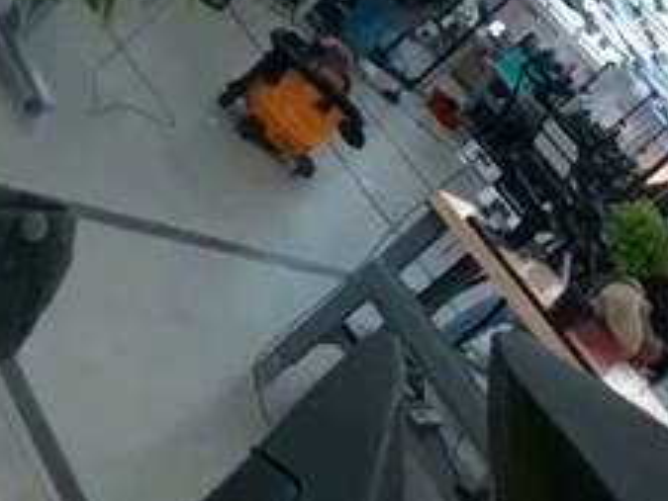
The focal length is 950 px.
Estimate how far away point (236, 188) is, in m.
4.095
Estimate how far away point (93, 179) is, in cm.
316.4
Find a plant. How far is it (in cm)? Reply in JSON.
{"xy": [648, 250], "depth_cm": 266.2}
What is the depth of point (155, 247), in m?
3.169
